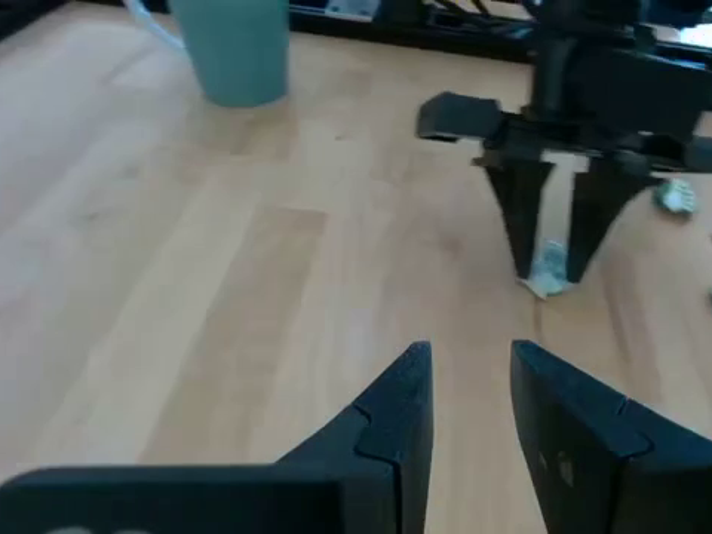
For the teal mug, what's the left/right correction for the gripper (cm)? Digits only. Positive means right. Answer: -15.9
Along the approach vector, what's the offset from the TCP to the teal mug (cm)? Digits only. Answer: 31.2
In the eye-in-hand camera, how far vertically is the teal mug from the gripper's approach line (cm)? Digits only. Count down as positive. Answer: -9.7
